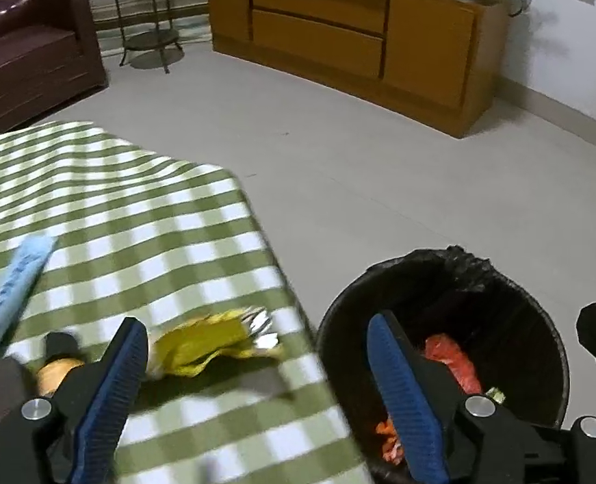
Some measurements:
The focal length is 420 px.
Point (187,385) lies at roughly 16.9cm from the camera.
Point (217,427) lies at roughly 15.6cm from the camera.
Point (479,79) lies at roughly 130.0cm from the camera.
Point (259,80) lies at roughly 171.3cm from the camera.
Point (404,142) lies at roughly 137.7cm from the camera.
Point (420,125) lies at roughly 146.7cm from the camera.
